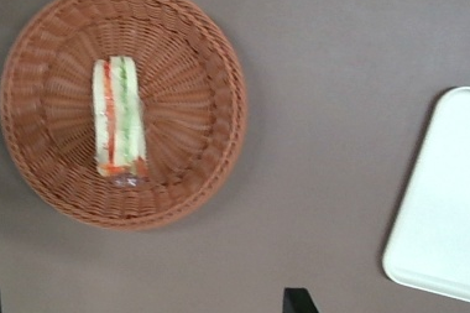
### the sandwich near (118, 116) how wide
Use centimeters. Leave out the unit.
5.3

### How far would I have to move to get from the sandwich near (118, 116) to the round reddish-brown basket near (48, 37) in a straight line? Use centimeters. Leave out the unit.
14.2

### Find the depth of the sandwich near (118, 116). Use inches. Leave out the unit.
20.9

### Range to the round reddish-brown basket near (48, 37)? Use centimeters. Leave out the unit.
57.9

